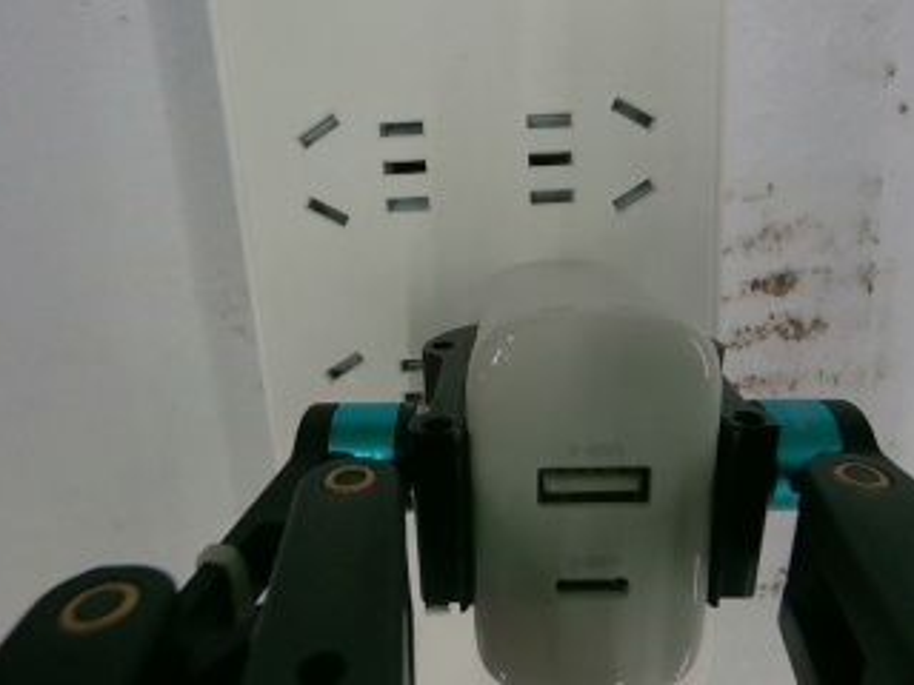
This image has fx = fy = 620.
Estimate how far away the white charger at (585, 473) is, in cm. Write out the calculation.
True size ≈ 3.0 cm
Edge pixels: (472, 473), (712, 473)
Apparent size = 712 − 472 = 240 px
Distance = focal length × true size / apparent size = 620 × 3.0 / 240 = 7.8 cm
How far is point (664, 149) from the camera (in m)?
0.107
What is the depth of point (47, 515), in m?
0.156
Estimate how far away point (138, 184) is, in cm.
13.7
